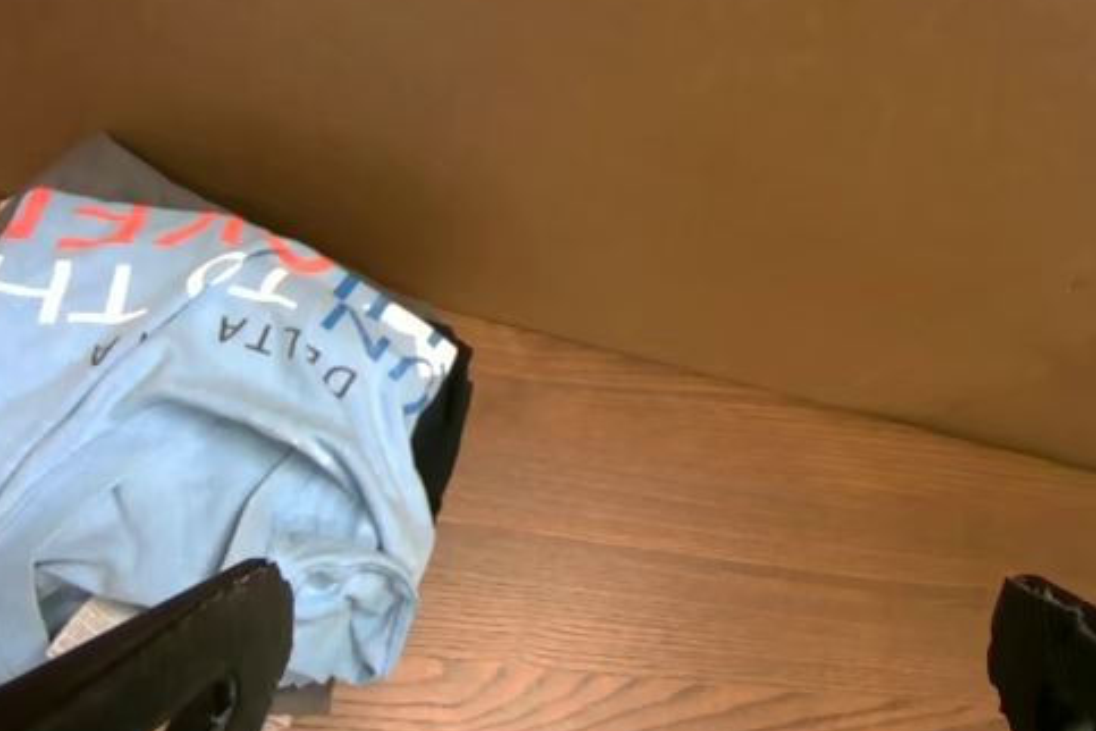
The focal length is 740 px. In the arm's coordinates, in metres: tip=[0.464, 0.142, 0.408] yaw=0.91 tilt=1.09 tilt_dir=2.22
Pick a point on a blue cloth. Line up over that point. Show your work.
Blue cloth: pixel (180, 384)
Spot straight below the gripper: below the image
Gap right in the image ≈ -0.102 m
Gap up in the image ≈ 0.128 m
Image right, in the arm's axes = (cos(yaw), sin(yaw)) = (cos(0.91), sin(0.91)) = (0.614, 0.790)
Image up, in the arm's axes = (-sin(yaw), cos(yaw)) = (-0.790, 0.614)
Move = gap right × image right + gap up × image up = -0.102 × (0.614, 0.790) + 0.128 × (-0.790, 0.614) = (-0.164, -0.002) m
Target = tip + move = (0.464, 0.142) + (-0.164, -0.002) = (0.300, 0.140) m
Distance to move = √((-0.164)² + (-0.002)²) = 0.164 m
Lined up before the move (within 0.02 m)? 0.164 ≥ 0.02, so no
